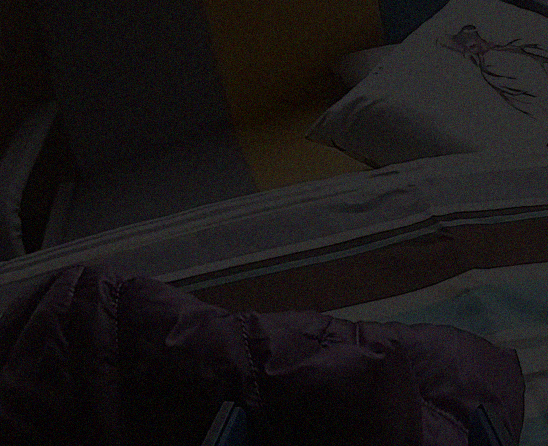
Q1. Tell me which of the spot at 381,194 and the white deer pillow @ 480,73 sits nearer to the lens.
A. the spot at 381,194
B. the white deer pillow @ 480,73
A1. A

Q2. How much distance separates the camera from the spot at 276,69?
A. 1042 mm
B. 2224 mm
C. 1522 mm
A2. A

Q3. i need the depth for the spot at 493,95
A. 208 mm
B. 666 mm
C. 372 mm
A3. B

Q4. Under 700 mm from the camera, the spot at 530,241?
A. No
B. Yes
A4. B

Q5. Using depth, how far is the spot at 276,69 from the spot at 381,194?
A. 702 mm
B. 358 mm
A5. A

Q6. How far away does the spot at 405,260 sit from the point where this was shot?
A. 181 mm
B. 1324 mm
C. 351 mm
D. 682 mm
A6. C

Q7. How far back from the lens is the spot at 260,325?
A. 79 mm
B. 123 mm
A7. B

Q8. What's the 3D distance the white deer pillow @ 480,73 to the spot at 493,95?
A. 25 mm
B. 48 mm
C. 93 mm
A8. B

